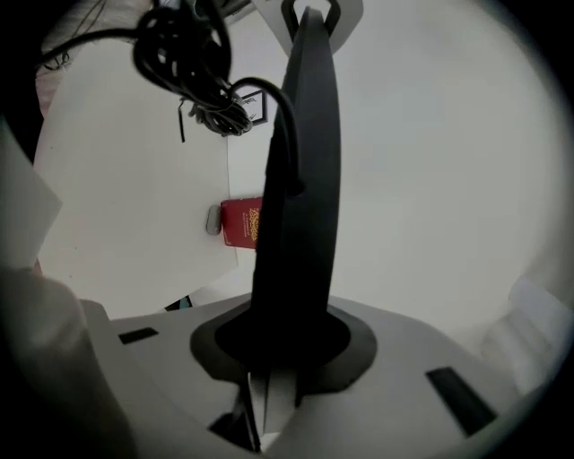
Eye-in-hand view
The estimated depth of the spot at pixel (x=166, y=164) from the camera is 28 cm.
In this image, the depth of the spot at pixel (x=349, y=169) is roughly 33 cm.
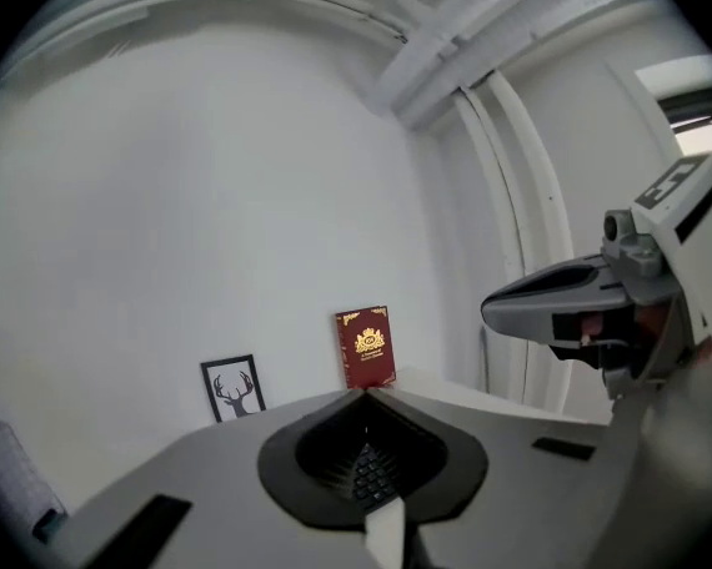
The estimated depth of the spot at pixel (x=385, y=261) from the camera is 70 cm.
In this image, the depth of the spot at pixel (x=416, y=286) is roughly 76 cm.
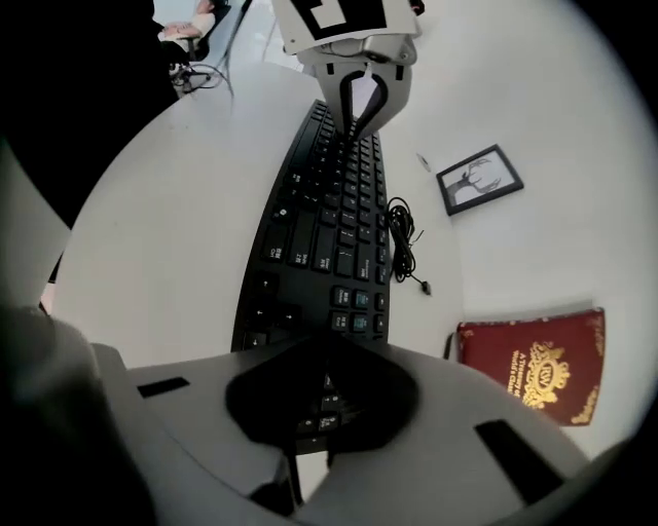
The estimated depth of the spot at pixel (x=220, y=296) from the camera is 9 cm.
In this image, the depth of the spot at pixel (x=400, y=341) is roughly 16 cm.
